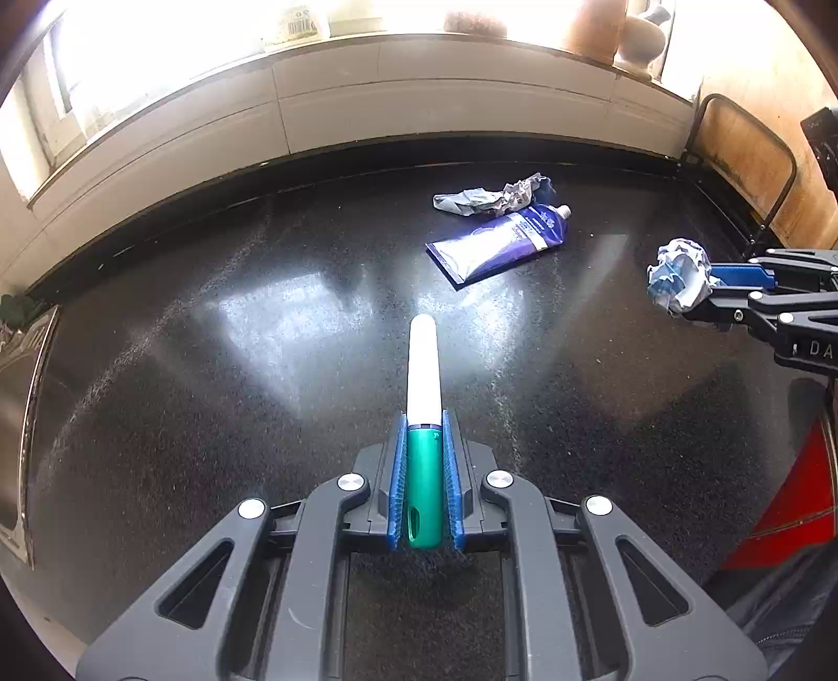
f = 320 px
the green marker at <426, 518> camera distance (metres):
0.10
